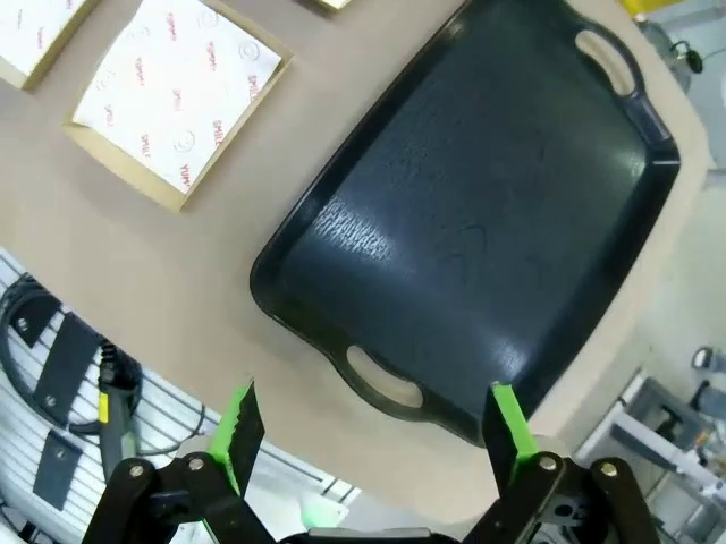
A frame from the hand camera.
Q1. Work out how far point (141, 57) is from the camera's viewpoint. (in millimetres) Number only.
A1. 253

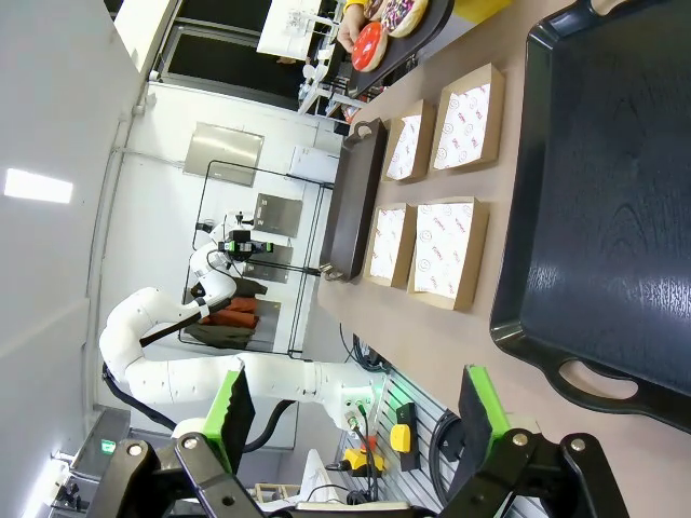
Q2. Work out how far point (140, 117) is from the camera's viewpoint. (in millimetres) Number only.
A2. 3735

